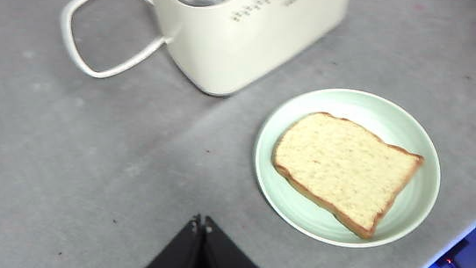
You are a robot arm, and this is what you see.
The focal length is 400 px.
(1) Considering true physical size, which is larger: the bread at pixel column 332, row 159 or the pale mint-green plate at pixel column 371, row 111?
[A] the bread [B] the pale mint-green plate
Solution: [B]
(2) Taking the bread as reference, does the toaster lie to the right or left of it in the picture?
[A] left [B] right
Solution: [A]
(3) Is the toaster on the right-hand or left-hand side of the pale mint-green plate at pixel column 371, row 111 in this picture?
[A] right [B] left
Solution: [B]
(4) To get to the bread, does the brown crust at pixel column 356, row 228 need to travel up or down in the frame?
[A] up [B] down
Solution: [A]
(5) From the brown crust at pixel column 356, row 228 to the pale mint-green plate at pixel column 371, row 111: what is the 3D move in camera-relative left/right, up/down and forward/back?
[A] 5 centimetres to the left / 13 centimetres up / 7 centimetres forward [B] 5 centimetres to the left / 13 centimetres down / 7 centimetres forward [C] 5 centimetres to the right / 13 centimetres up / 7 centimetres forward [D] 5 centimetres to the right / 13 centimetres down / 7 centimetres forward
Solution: [C]
